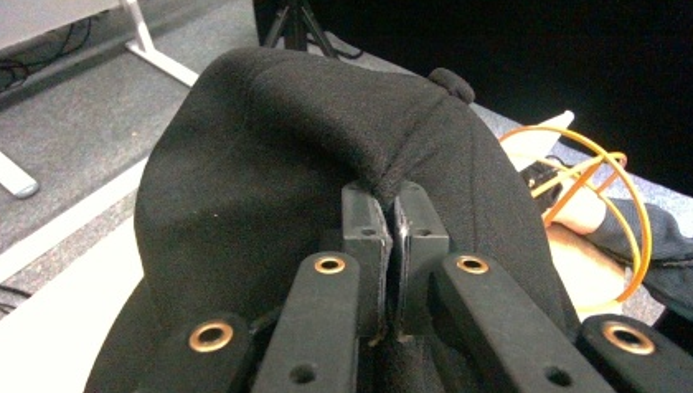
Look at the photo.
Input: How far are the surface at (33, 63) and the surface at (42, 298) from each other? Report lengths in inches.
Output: 68.0 in
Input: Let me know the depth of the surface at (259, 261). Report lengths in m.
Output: 0.134 m
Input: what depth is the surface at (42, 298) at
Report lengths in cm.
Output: 40.4 cm
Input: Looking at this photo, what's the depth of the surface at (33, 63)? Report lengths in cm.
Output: 158.4 cm
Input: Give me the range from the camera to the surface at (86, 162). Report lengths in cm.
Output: 128.2 cm
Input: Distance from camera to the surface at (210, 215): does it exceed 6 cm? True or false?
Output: true
